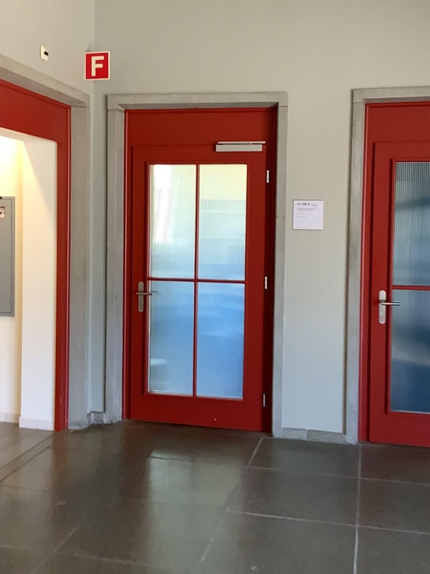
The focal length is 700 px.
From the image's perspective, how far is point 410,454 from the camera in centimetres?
480

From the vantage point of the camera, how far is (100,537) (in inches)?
137

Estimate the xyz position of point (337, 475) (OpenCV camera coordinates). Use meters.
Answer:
(0.75, 1.15, 4.39)

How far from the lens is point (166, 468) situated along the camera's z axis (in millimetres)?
4447

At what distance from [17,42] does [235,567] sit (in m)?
3.10

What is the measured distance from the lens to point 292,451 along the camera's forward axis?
4.81 m

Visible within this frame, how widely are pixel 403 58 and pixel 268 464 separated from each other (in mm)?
2883

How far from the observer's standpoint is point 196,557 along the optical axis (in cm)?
331

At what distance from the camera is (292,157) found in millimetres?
4949

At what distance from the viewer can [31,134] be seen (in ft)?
14.9

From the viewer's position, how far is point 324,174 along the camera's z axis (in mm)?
4921

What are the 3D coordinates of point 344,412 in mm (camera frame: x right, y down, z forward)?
(913, 877, 5022)

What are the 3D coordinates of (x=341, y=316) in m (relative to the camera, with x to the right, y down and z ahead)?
(0.89, 0.20, 4.99)

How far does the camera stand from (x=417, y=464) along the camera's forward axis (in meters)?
4.60
